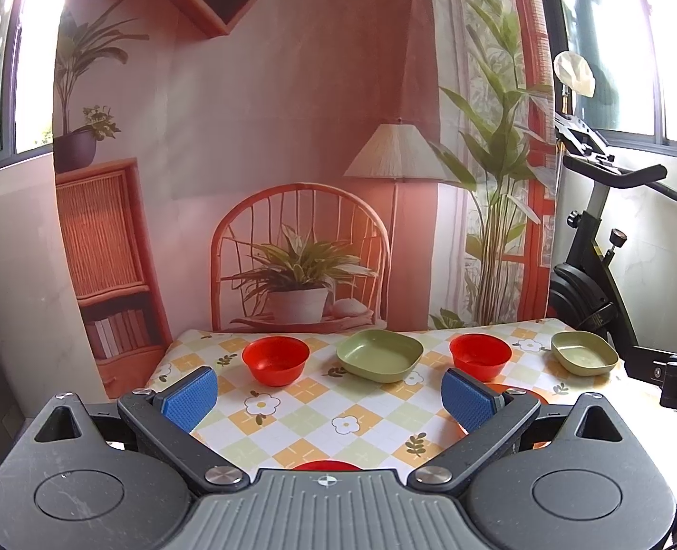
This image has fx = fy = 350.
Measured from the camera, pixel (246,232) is 743 millimeters away.
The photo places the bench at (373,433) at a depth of 479 millimeters.
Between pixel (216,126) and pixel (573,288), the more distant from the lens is pixel (573,288).
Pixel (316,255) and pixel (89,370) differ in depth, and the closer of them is pixel (316,255).
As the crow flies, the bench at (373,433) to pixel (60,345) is 1160 millimeters.
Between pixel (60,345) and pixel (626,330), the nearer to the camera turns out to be pixel (626,330).
